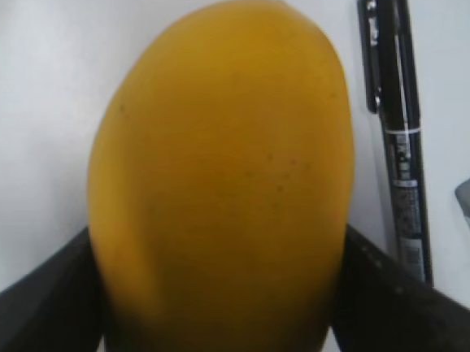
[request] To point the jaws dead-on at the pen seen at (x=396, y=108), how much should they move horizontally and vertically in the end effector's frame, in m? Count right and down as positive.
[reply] [0.056, -0.040]
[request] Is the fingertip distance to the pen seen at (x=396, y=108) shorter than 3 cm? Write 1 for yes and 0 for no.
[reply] 0
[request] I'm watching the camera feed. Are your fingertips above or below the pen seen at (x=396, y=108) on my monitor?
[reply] below
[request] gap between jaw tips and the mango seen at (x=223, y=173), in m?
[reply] 0.052
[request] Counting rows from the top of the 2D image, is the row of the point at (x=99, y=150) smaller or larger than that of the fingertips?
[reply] smaller
